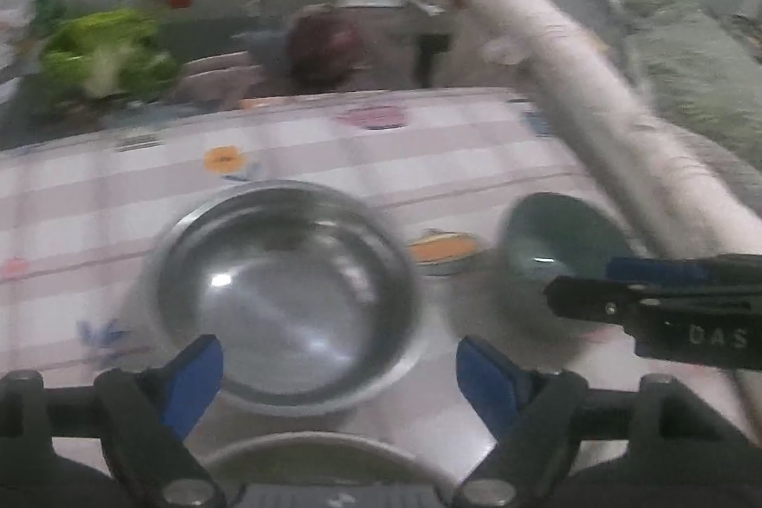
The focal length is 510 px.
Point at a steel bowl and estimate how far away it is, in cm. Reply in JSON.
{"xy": [306, 291], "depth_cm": 34.8}
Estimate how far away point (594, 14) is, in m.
0.702
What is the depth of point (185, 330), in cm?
28.8
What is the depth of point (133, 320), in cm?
32.0
